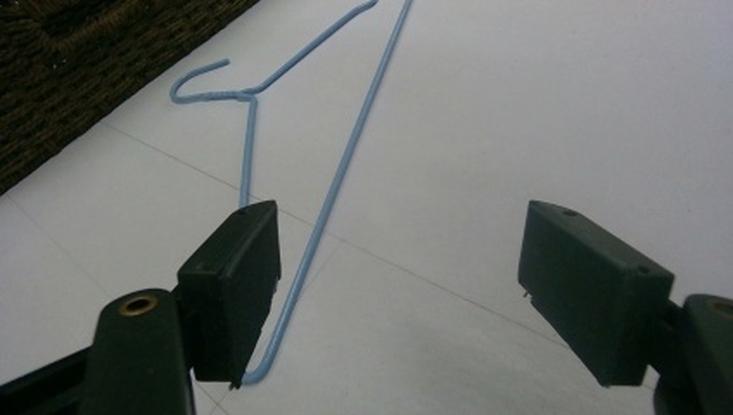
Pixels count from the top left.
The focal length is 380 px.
Camera-to-white table at pixel (x=337, y=163) range? Use a full sentence.
The image puts the white table at pixel (x=337, y=163) at a depth of 23.2cm.
Along the viewing direction, how far away is the brown woven basket at pixel (x=85, y=59)? Use a full sentence.
From the lens, the brown woven basket at pixel (x=85, y=59) is about 31.7cm away.
What distance is pixel (x=427, y=317) from the camera at? Use a full sentence.
In camera coordinates, pixel (x=427, y=317) has a depth of 16.1cm.
What is the depth value of pixel (x=365, y=327)? Use a full sentence.
Pixel (x=365, y=327) sits 16.5cm from the camera.
What distance is pixel (x=503, y=363) from the camera at? Use a full sentence.
Looking through the camera, pixel (x=503, y=363) is about 14.3cm away.
Can you tell how far pixel (x=365, y=229) is from the camera? Use a full sentence.
The camera is separated from pixel (x=365, y=229) by 19.8cm.
